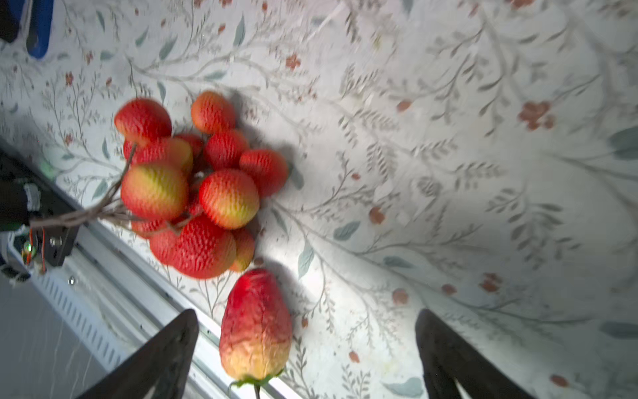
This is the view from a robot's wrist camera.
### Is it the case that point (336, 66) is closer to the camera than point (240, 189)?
no

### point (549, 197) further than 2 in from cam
yes

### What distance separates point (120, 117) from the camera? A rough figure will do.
approx. 6 in

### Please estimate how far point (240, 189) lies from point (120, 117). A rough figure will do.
approx. 4 in

